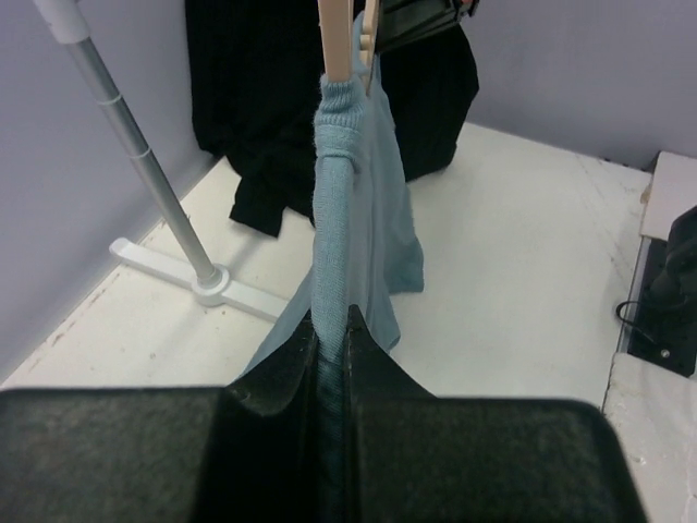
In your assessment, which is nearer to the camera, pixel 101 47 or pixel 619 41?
pixel 101 47

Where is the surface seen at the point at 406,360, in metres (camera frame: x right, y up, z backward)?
(0.067, -0.123, -0.551)

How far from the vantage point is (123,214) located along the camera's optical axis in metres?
0.692

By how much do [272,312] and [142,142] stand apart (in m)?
0.269

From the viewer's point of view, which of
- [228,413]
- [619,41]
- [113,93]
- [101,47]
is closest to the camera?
[228,413]

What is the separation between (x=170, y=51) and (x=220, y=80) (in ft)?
0.277

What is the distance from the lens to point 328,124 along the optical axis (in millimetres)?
128

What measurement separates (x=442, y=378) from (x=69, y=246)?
572 mm

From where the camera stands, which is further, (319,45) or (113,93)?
(319,45)

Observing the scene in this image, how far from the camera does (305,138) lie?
0.692 m

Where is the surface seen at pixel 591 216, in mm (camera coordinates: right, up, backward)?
(372, 76, -662)

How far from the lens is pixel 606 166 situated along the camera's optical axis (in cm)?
71.9

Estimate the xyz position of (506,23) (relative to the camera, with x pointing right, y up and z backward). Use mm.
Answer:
(247, 392, -683)

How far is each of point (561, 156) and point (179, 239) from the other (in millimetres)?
639

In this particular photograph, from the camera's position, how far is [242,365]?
1.847 feet

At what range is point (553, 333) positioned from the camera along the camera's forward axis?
557mm

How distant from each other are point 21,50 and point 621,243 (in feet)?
2.723

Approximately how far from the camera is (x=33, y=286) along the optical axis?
60.2 centimetres

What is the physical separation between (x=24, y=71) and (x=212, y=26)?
0.268 metres

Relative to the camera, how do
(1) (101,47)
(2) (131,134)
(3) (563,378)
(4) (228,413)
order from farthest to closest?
1. (1) (101,47)
2. (3) (563,378)
3. (2) (131,134)
4. (4) (228,413)

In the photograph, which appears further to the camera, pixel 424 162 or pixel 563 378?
pixel 424 162

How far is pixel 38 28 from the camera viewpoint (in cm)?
50.0

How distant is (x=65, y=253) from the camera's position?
24.72 inches
